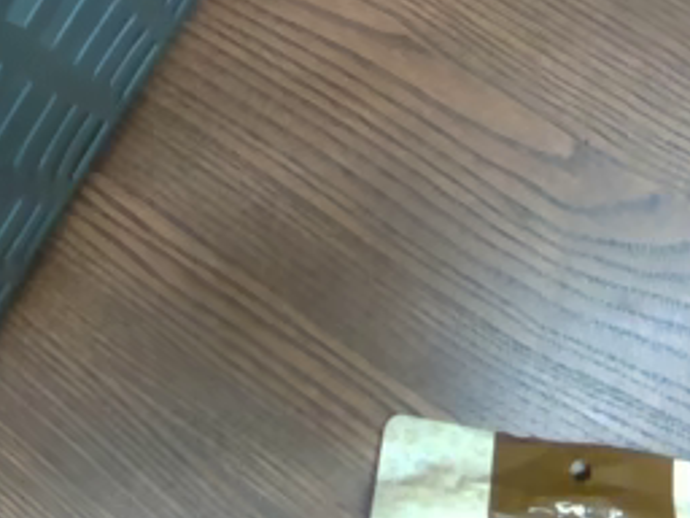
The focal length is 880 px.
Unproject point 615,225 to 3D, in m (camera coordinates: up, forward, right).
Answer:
(0.014, 0.365, 0.110)

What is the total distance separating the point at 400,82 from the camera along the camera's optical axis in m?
0.373

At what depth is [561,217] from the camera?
36.7 cm

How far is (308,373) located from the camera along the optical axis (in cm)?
37.0

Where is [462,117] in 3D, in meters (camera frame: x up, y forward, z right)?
(0.060, 0.371, 0.049)

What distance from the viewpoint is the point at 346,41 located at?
37.5 centimetres

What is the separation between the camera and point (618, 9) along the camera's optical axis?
369 mm

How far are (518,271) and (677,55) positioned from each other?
0.111 meters

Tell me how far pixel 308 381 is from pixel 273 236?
0.063 m

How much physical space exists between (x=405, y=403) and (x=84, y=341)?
5.51 inches

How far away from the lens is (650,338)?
0.363 m

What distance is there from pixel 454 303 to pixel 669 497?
0.109 meters

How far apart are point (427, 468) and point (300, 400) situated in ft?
0.190

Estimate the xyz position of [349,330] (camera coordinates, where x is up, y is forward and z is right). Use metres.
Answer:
(-0.029, 0.370, 0.001)

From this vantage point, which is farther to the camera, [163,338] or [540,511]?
[163,338]

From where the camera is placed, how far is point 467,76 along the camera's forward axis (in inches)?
14.62

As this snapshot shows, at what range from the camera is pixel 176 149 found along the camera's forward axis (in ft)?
1.236

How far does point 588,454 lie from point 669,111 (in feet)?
0.469

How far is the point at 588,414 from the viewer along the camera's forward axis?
1.191 feet
